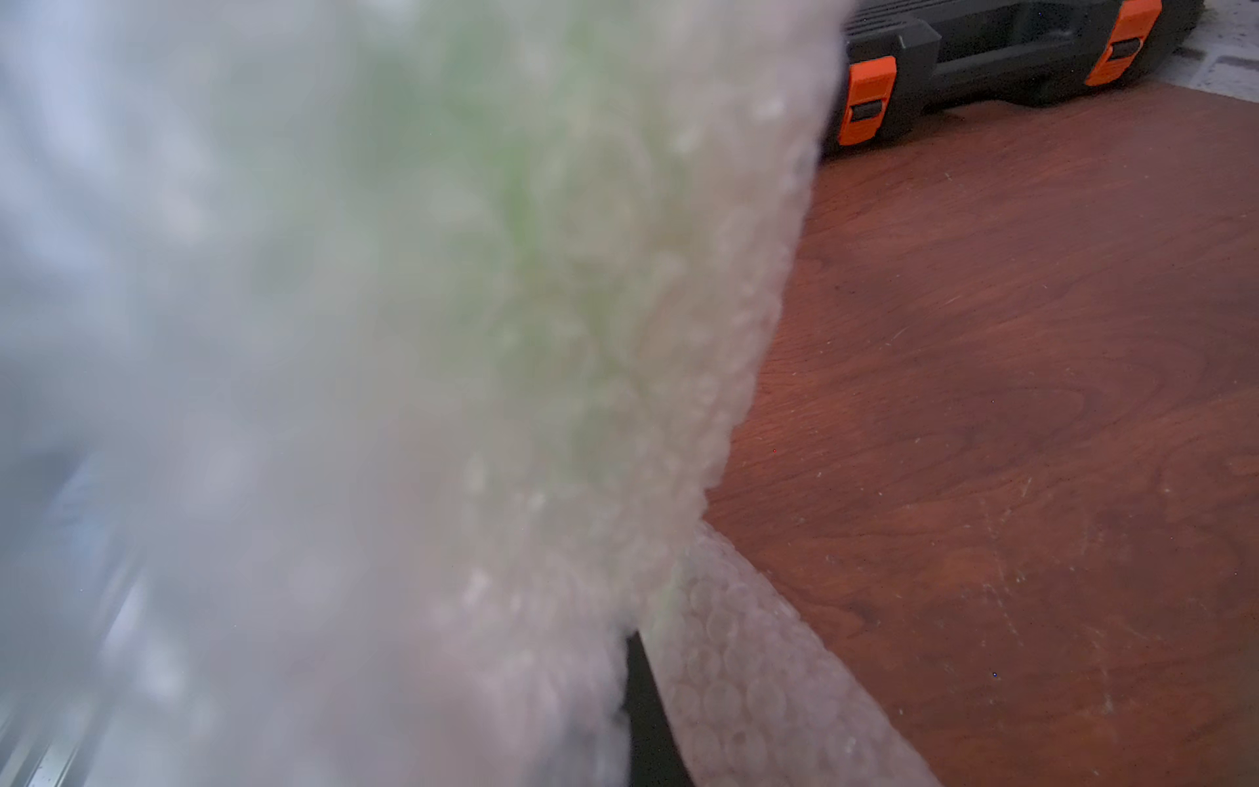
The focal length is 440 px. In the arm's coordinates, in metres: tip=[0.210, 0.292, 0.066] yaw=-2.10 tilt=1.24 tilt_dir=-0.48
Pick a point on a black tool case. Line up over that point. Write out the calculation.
Black tool case: at (933, 53)
Spot straight below the gripper: (636, 698)
Offset right in the picture ≈ 0.229 m
Offset up in the picture ≈ 0.347 m
Picture right, in the arm's axes = (cos(yaw), sin(yaw)) = (cos(-2.10), sin(-2.10)) = (-0.505, -0.863)
Picture up, in the arm's axes = (-sin(yaw), cos(yaw)) = (0.863, -0.505)
Move = offset right × picture right + offset up × picture up = 0.229 × (-0.505, -0.863) + 0.347 × (0.863, -0.505) = (0.184, -0.373) m
New position = tip + move = (0.210, 0.292) + (0.184, -0.373) = (0.394, -0.081) m
Distance to move = √(0.184² + (-0.373)²) = 0.416 m
Lined up already (within 0.02 m)? 0.416 ≥ 0.02, so no
